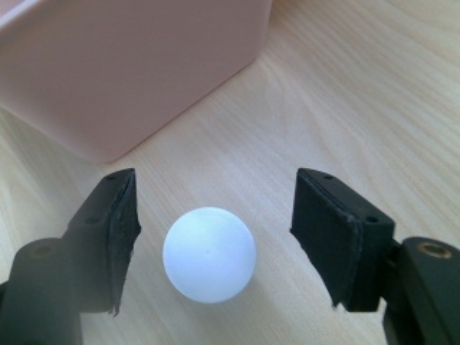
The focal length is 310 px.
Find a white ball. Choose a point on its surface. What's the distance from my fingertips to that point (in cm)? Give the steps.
Where the fingertips would meet: pixel (212, 190), depth ≈ 11.2 cm
White ball: pixel (207, 247), depth ≈ 13.4 cm
Ahead = object depth − fingertip depth = 13.4 − 11.2 = 2.2 cm
Right of the fingertips ≈ 0.0 cm
Down from the fingertips ≈ 2.6 cm
Distance = √(ahead² + right² + down²) = √(2.2² + 0.0² + 2.6²) = 3.4 cm
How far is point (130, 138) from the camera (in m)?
0.19
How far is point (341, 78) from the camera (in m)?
0.20
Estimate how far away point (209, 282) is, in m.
0.13
